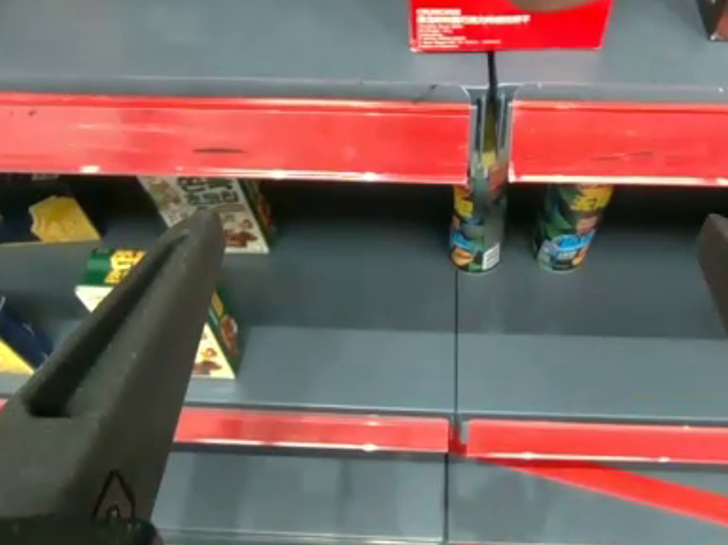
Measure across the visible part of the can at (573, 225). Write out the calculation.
Actual span: about 6.3 cm
Opposite edges: (539, 217), (594, 231)
Span in pixels = sqrt((594 - 539)^2 + (231 - 217)^2) = 57 px
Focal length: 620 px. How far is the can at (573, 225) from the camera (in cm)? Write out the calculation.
Depth = focal length * actual span / span in pixels = 620 * 6.3 / 57 = 68.5 cm
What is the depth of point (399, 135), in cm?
31.0
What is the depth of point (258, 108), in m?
0.30
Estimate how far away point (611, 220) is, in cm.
80.4
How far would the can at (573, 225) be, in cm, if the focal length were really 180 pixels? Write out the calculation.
Depth = focal length * actual span / span in pixels = 180 * 6.3 / 57 = 19.9 cm
